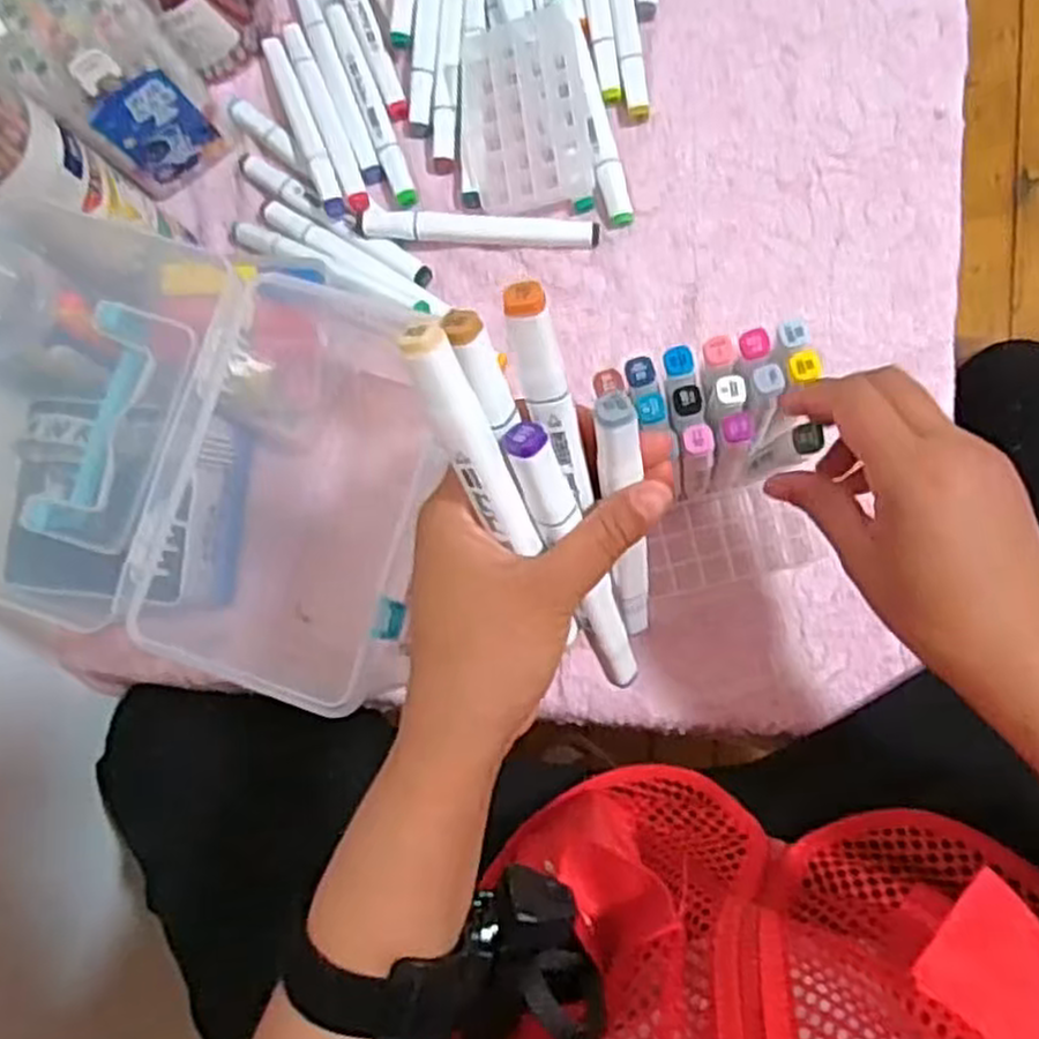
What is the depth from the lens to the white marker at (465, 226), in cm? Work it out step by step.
Opposite edges: (359, 224), (599, 238)
True size parallel to the image plane ≈ 15.3 cm
Size in pixels = sqrt((599 - 359)^2 + (238 - 224)^2) = 240 px
Focal length ≈ 880 px
Distance = focal length * true size / size in pixels = 880 * 15.3 / 240 = 56.1 cm
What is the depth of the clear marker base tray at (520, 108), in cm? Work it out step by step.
Opposite edges: (510, 20), (534, 214)
True size parallel to the image plane ≈ 12.4 cm
Size in pixels = sqrt((534 - 510)^2 + (214 - 20)^2) = 195 px
Distance = focal length * true size / size in pixels = 880 * 12.4 / 195 = 56.0 cm
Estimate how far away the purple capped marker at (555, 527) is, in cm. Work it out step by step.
Opposite edges: (516, 422), (632, 680)
True size parallel to the image plane ≈ 11.1 cm
Size in pixels = sqrt((632 - 516)^2 + (680 - 422)^2) = 283 px
Distance = focal length * true size / size in pixels = 880 * 11.1 / 283 = 34.5 cm
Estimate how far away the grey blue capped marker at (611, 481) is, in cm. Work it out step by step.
Opposite edges: (614, 386), (630, 636)
True size parallel to the image plane ≈ 10.1 cm
Size in pixels = sqrt((630 - 614)^2 + (636 - 386)^2) = 251 px
Distance = focal length * true size / size in pixels = 880 * 10.1 / 251 = 35.4 cm
